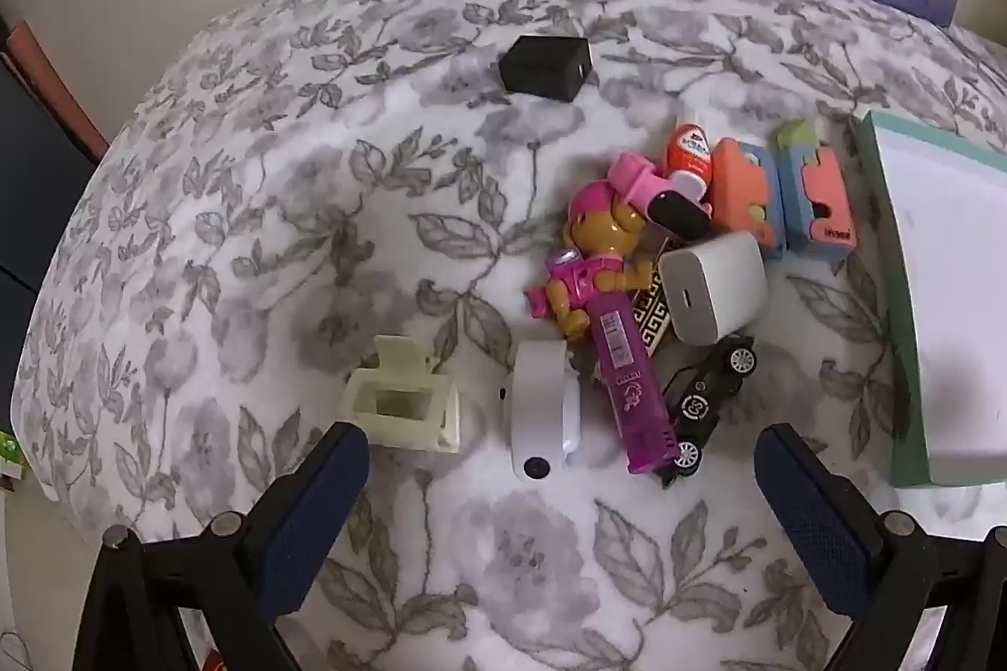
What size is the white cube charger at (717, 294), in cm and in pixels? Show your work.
Physical span ≈ 4.0 cm
Edge pixels: (704, 241), (728, 334)
Apparent span = √((728 - 704)² + (334 - 241)²) = 96 px
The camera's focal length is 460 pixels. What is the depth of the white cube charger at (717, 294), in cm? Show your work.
Depth = focal length × physical span / apparent span = 460 × 4.0 / 96 = 19.2 cm
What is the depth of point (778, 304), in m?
0.217
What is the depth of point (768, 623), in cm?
15.2
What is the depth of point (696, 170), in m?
0.216
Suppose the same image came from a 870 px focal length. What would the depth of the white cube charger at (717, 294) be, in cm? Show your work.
Depth = focal length × physical span / apparent span = 870 × 4.0 / 96 = 36.2 cm
